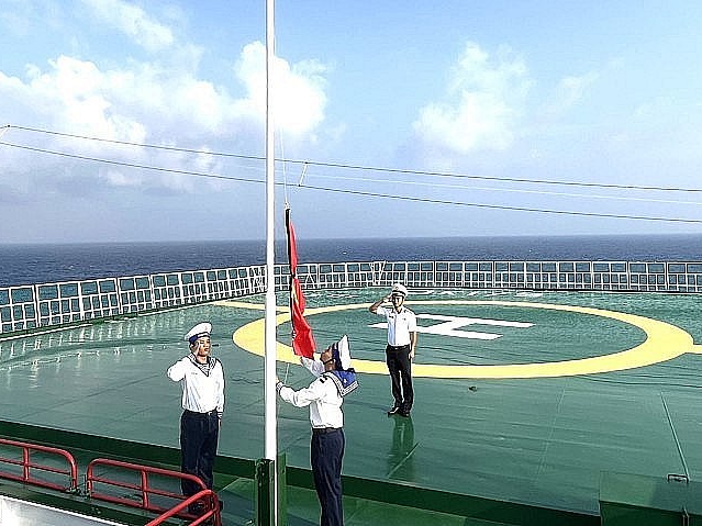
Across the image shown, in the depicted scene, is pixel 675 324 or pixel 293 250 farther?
pixel 675 324

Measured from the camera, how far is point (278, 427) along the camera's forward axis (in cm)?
784

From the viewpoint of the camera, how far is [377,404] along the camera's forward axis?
886 centimetres

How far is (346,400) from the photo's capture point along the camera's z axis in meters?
9.16

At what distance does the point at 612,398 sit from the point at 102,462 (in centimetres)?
686

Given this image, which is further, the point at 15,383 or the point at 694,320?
the point at 694,320

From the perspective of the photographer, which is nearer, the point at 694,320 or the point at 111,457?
the point at 111,457

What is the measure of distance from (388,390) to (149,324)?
988 cm

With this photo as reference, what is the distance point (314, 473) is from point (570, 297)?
18102 millimetres

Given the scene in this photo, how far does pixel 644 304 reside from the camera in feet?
61.8

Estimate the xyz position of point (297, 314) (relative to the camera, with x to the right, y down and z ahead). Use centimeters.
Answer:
(-44, 42, 505)

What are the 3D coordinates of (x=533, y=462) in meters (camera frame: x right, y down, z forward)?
(1.95, 2.14, 6.48)

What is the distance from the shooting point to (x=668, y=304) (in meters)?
18.6

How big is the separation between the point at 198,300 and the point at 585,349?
53.6 feet

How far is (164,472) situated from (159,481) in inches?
57.7

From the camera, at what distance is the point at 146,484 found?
5744 mm

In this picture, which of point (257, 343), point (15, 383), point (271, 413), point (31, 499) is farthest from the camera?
point (257, 343)

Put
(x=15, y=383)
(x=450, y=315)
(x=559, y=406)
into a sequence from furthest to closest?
1. (x=450, y=315)
2. (x=15, y=383)
3. (x=559, y=406)

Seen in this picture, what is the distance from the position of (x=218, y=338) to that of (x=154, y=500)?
351 inches

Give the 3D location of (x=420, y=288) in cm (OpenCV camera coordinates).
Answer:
(287, 105, 2525)

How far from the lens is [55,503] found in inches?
240

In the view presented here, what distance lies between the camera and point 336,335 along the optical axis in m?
14.8

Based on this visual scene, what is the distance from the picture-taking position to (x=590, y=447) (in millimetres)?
6888
